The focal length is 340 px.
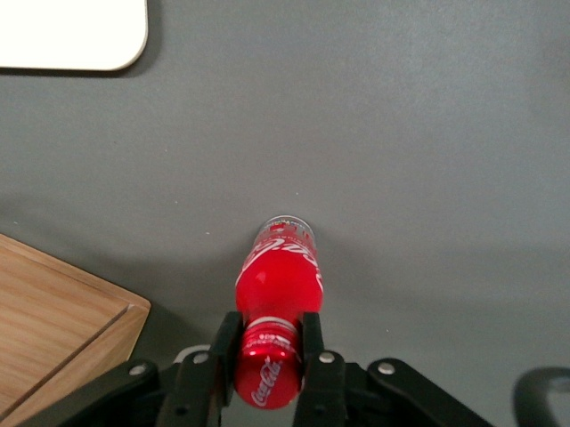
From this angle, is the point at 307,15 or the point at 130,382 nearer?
the point at 130,382

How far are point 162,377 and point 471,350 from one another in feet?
1.061

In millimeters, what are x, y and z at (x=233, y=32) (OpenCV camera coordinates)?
(-45, -148, 278)

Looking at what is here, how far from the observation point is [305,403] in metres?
0.080

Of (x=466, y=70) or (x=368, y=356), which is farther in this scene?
(x=368, y=356)

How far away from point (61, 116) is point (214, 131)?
0.431ft

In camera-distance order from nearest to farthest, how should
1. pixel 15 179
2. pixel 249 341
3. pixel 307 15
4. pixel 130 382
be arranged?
pixel 130 382
pixel 249 341
pixel 307 15
pixel 15 179

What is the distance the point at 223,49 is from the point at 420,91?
0.552ft

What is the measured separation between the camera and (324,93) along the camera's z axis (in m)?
0.287

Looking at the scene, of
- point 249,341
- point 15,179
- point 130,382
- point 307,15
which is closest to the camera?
point 130,382

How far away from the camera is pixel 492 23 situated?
27.7 centimetres

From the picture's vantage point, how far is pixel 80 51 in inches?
10.90

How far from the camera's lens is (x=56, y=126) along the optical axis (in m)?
0.292

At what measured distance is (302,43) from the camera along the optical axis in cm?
28.0

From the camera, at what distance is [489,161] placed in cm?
29.8

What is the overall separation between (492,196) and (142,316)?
32.8 cm

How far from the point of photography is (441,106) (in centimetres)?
28.9

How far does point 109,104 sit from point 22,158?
92mm

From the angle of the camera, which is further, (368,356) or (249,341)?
(368,356)

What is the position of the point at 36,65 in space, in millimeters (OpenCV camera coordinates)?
(-207, -122, 279)

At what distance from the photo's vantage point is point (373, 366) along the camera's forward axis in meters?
0.104

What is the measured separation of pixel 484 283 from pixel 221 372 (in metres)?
0.290

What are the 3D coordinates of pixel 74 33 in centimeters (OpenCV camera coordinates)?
(-17.4, -14.6, 27.5)
